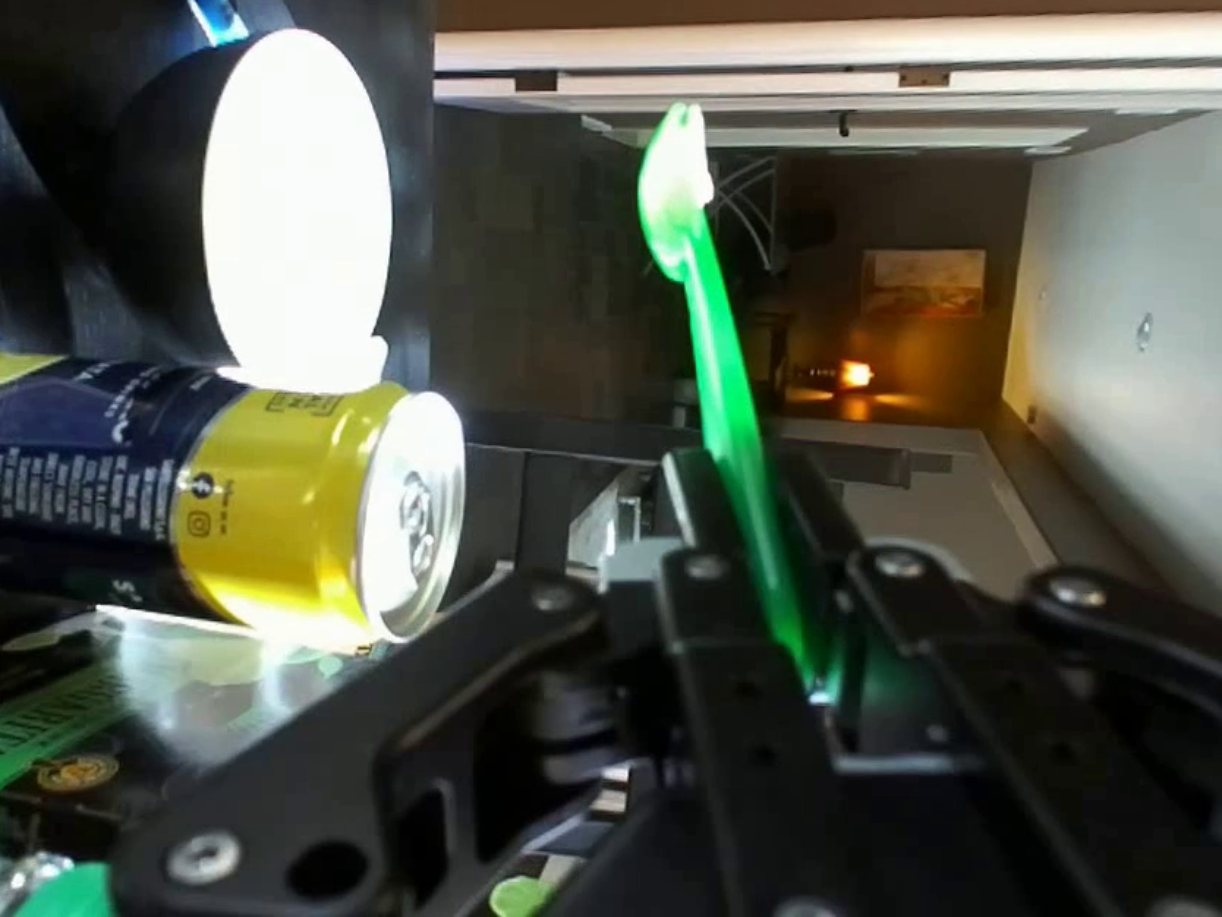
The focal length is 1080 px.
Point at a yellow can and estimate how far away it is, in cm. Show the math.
Pixel: (169, 489)
Edge pixels: (121, 604), (142, 363)
Size in pixels = sqrt((142 - 121)^2 + (604 - 363)^2) = 242 px
Physical size ≈ 5.3 cm
Distance = focal length * physical size / size in pixels = 1080 * 5.3 / 242 = 23.7 cm
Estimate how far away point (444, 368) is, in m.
2.682
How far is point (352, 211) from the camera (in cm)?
36.2
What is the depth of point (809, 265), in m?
6.128
